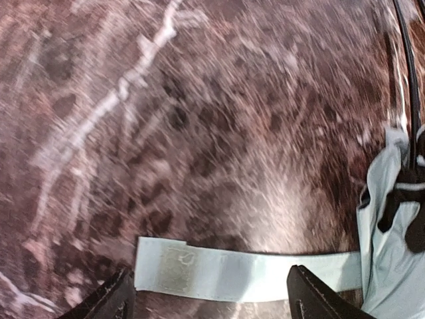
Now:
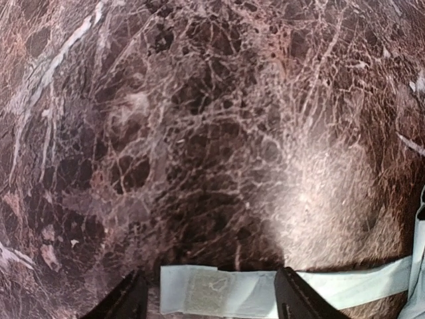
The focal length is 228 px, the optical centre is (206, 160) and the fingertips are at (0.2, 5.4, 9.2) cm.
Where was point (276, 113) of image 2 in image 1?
[262, 175]
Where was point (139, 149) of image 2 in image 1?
[165, 205]
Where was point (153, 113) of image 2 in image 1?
[175, 178]
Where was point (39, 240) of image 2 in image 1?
[65, 284]
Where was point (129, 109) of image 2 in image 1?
[156, 174]
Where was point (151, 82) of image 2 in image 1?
[172, 153]
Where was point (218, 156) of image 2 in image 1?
[224, 208]
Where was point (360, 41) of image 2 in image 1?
[319, 112]
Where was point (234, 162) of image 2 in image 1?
[235, 212]
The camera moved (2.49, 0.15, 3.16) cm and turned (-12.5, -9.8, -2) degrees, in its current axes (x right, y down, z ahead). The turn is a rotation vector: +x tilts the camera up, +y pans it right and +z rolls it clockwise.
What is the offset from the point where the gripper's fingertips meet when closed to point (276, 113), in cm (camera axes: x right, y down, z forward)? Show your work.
In image 1: (262, 175)
Lens distortion: small
Without the rotation = (262, 175) rotated by (12.5, 9.8, 2) degrees = (307, 127)
Shift in x = 307 - 276 = 31 px
Pixels from centre = 307 - 206 = 101 px
Depth = (focal length × move right - pixels from centre × move ahead) / shift = (228 × 2.49 - 101 × 3.16) / 31 = (567.72 - 319.16) / 31 = 248.56 / 31 = 8.0 cm
Right of the camera = (x - centre x) × depth / focal length = (276 - 206) × 8.0 / 228 = 2.5 cm
Down from the camera = (y - centre y) × depth / focal length = (113 - 160) × 8.0 / 228 = -1.6 cm
Offset = (right, down, depth) - fingertips = (2.5, -1.6, 8.0) - (0.2, 5.4, 9.2) = (2.3, -7.0, -1.2) cm
Between the fingers? no
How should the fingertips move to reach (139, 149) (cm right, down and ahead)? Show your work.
In image 1: (165, 205)
Lens distortion: small
Without the rotation = (165, 205) rotated by (12.5, 9.8, 2) degrees = (204, 154)
Shift in x = 204 - 139 = 65 px
Pixels from centre = 204 - 206 = -2 px
Depth = (focal length × move right - pixels from centre × move ahead) / shift = (228 × 2.49 - (-2) × 3.16) / 65 = (567.72 - (-6.32)) / 65 = 574.04 / 65 = 8.8 cm
Right of the camera = (x - centre x) × depth / focal length = (139 - 206) × 8.8 / 228 = -2.6 cm
Down from the camera = (y - centre y) × depth / focal length = (149 - 160) × 8.8 / 228 = -0.4 cm
Offset = (right, down, depth) - fingertips = (-2.6, -0.4, 8.8) - (0.2, 5.4, 9.2) = (-2.8, -5.8, -0.4) cm
Between the fingers? no
